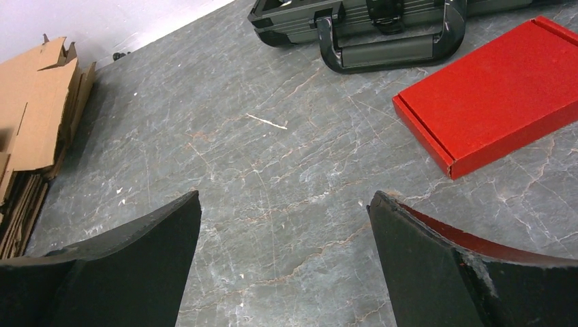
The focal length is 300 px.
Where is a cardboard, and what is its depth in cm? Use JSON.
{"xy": [498, 99], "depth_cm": 21.6}
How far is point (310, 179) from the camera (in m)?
0.281
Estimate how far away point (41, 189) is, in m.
0.476
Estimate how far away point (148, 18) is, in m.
0.578
